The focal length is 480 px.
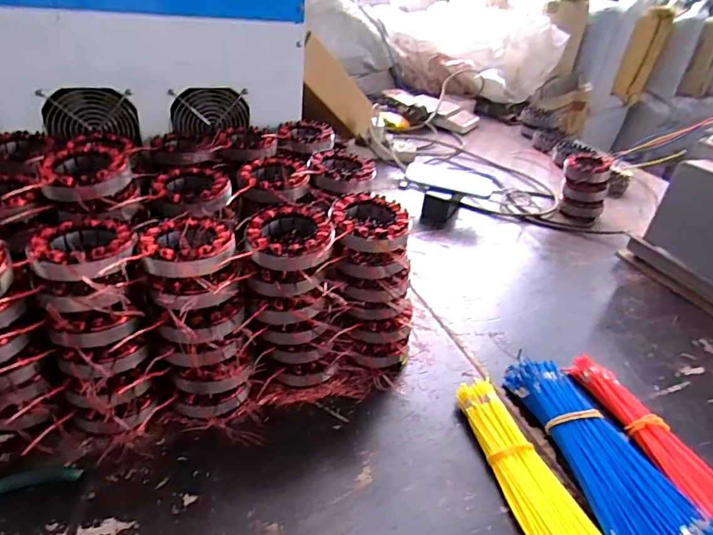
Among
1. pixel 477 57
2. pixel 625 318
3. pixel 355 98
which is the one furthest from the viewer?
pixel 477 57

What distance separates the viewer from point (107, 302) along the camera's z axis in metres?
0.43

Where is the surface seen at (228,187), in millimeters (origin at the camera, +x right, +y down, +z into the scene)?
(-149, -93, 562)

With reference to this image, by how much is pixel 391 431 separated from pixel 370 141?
2.594 feet

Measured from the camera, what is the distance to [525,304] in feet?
2.47

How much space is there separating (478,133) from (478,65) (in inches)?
13.20

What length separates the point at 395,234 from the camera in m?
0.49

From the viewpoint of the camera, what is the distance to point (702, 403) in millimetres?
595

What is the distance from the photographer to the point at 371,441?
0.50 meters

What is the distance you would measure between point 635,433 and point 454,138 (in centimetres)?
98.9

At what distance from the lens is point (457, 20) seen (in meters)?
1.85

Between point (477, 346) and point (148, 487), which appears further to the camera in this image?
point (477, 346)

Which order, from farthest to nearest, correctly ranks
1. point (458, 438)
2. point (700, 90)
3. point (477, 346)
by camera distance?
point (700, 90), point (477, 346), point (458, 438)

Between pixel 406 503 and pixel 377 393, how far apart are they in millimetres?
132

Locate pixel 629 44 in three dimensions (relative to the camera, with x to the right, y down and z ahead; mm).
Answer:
(1044, -855, 1844)

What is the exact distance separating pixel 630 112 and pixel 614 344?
1.80 meters

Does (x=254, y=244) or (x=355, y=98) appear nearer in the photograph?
(x=254, y=244)

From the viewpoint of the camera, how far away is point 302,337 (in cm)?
51.1

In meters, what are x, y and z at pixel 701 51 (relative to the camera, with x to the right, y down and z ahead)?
(1.497, -0.939, 2.091)

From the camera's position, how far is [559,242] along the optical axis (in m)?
0.93

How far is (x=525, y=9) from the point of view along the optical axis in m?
1.76

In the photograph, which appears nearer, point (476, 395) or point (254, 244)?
point (254, 244)

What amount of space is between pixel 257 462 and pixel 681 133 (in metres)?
0.94
